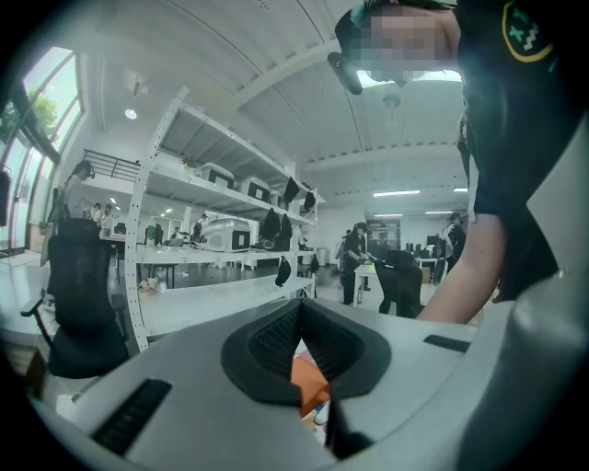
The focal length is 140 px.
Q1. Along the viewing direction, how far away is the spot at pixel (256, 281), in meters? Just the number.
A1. 1.672

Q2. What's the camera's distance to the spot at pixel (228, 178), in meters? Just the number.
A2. 1.024

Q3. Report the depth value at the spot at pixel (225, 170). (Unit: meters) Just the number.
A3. 0.988

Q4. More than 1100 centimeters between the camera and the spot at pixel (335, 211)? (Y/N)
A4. N.

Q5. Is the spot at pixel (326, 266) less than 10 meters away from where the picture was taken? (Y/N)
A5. Y.

